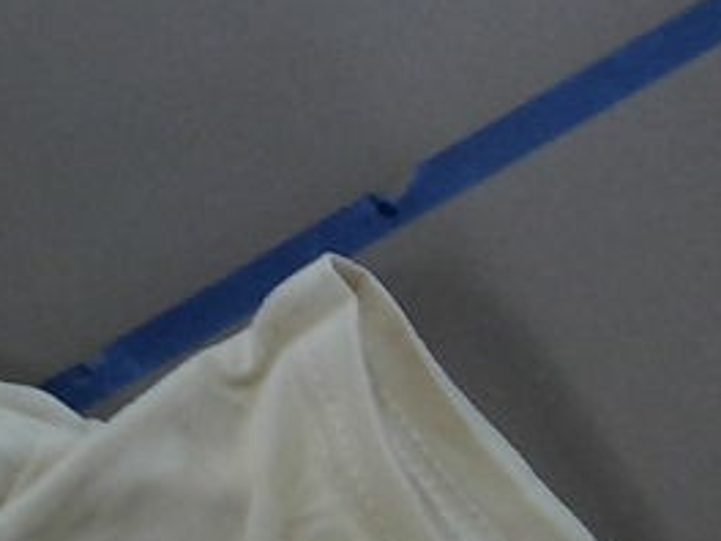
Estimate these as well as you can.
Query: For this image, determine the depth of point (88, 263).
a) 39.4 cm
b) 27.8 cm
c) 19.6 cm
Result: b)
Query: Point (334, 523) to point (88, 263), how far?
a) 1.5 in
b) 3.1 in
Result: b)
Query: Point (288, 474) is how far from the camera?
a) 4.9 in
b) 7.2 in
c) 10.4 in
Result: c)
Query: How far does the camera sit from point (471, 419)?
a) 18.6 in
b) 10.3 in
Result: b)
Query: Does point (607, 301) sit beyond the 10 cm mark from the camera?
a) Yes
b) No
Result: a)
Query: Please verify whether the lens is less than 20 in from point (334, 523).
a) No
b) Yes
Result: b)
